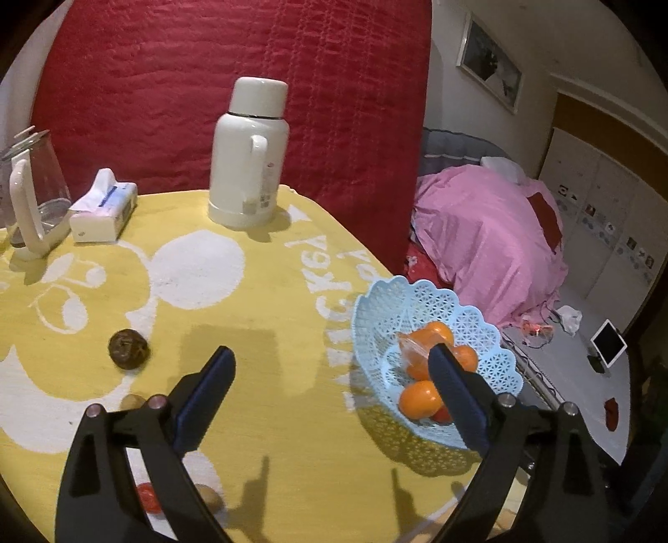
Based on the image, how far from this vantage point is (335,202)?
1016 millimetres

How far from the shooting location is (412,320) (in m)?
0.308

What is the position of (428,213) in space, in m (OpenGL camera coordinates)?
(0.517, 0.330, -1.270)

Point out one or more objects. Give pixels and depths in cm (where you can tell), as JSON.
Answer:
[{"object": "desk", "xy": [267, 418], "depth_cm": 18.7}, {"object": "flask", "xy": [246, 155], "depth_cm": 32.4}, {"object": "tissue pack", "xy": [105, 207]}, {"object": "dark wrinkled fruit", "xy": [127, 349], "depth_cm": 16.9}, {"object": "basket", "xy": [376, 305], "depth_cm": 27.8}]

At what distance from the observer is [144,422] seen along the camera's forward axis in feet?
0.174

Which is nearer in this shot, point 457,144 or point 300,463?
point 300,463

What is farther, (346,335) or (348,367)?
(346,335)

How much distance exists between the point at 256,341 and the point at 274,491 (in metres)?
0.148

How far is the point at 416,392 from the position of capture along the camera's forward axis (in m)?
0.199

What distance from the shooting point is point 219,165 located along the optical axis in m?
0.343

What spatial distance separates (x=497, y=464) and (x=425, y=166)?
5.189 feet

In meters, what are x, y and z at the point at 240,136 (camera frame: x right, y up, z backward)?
(-0.129, 0.197, -0.310)

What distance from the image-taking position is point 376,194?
1.090 meters

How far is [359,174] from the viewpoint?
1013mm

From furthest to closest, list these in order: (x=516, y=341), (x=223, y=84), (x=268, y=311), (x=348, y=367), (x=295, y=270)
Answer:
(x=516, y=341)
(x=223, y=84)
(x=295, y=270)
(x=268, y=311)
(x=348, y=367)

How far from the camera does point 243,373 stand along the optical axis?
21.5cm

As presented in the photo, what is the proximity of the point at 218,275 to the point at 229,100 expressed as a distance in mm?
728

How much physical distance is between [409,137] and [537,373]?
119.4 cm
